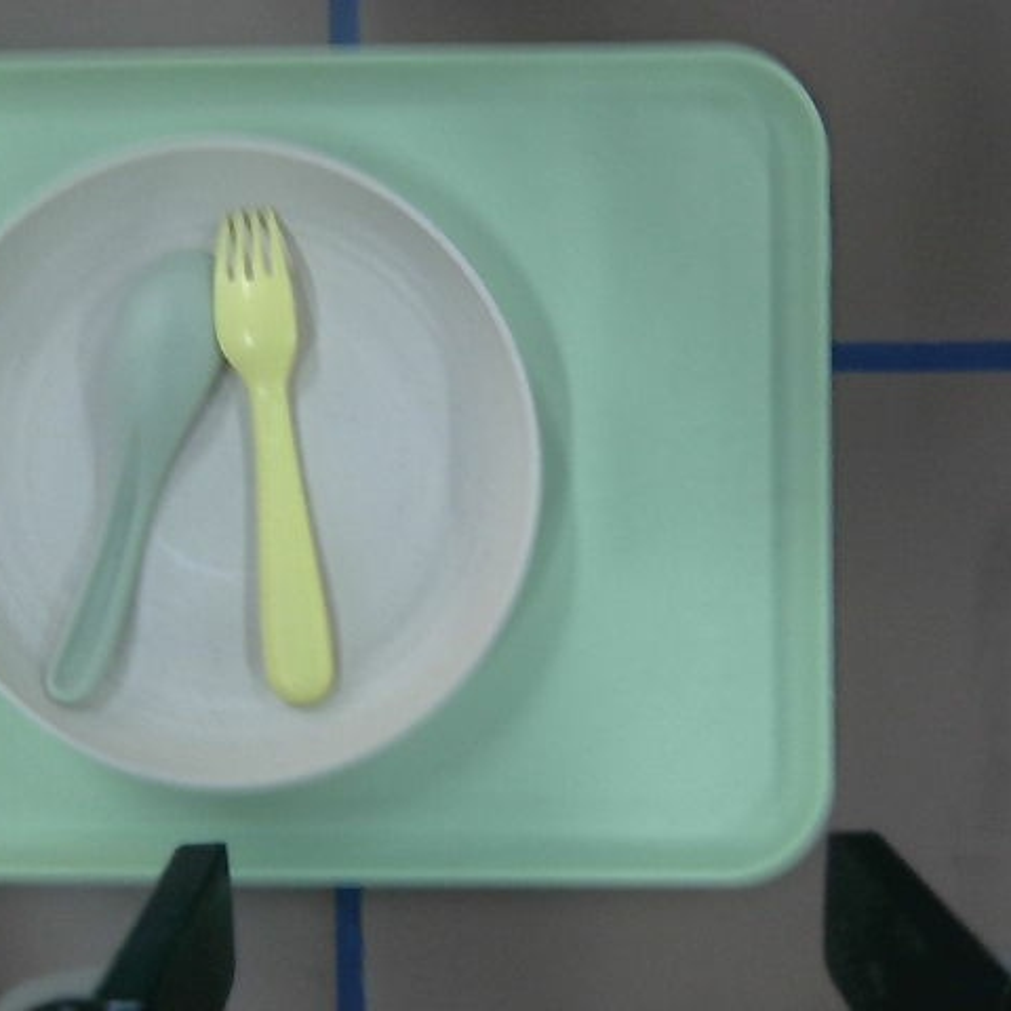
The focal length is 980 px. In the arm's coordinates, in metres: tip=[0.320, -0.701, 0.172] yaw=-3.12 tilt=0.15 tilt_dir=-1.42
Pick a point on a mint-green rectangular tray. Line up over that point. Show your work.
Mint-green rectangular tray: at (635, 194)
Where the gripper would land: (500, 701)
Offset right in the image: about 0.048 m
Offset up in the image: about 0.166 m
Image right, in the arm's axes = (cos(yaw), sin(yaw)) = (cos(-3.12), sin(-3.12)) = (-1.000, -0.022)
Image up, in the arm's axes = (-sin(yaw), cos(yaw)) = (0.022, -1.000)
Move = offset right * image right + offset up * image up = 0.048 * (-1.000, -0.022) + 0.166 * (0.022, -1.000) = (-0.044, -0.167) m
Goal = tip + move = (0.320, -0.701) + (-0.044, -0.167) = (0.276, -0.868) m
Length of the move = sqrt((-0.044)^2 + (-0.167)^2) = 0.173 m
Lined up to begin with (within 0.02 m)? 0.173 >= 0.02, so no
